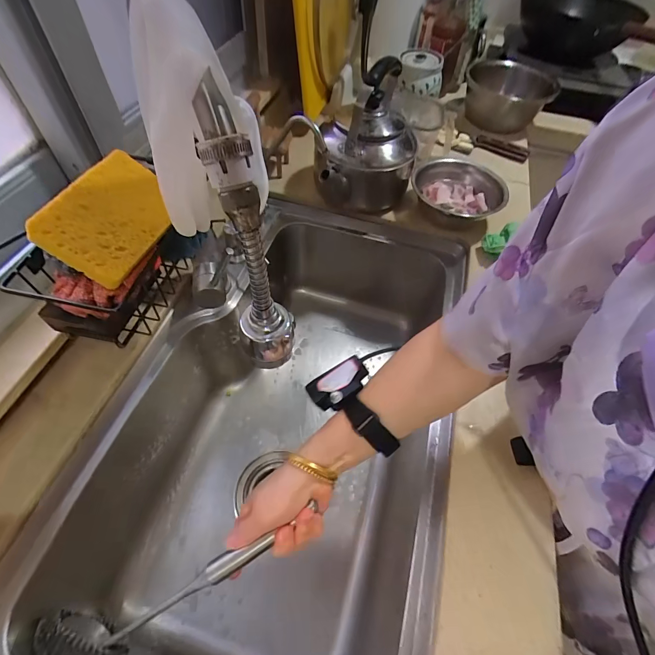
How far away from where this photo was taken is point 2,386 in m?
0.347

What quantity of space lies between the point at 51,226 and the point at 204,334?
31.6 centimetres

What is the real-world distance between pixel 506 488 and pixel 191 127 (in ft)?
1.487

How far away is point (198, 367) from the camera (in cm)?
59.2

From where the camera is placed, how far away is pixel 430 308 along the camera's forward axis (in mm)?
722

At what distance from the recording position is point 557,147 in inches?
37.19

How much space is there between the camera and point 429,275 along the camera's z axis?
68.3 cm

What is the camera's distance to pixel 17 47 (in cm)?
33.6

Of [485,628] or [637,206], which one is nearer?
[637,206]

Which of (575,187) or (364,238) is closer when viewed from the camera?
(575,187)

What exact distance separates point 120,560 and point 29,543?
0.183m

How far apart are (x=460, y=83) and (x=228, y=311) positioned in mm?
915

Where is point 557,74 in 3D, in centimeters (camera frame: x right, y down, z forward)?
(54.7, -60.1, 84.5)

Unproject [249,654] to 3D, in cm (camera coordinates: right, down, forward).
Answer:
(-10.3, 43.0, 46.8)

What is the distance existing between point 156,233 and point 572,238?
0.306 meters

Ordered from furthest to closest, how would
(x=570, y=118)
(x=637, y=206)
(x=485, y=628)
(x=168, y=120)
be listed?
1. (x=570, y=118)
2. (x=485, y=628)
3. (x=168, y=120)
4. (x=637, y=206)

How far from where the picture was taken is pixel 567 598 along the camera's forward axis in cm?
38.8

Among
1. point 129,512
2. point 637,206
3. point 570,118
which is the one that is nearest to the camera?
point 637,206

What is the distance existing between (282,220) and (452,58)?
0.623m

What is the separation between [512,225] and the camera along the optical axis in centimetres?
59.4

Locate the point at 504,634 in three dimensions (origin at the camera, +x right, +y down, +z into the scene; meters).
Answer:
(0.161, 0.281, 0.325)

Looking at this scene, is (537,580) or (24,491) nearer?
(537,580)

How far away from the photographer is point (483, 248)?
60.7cm
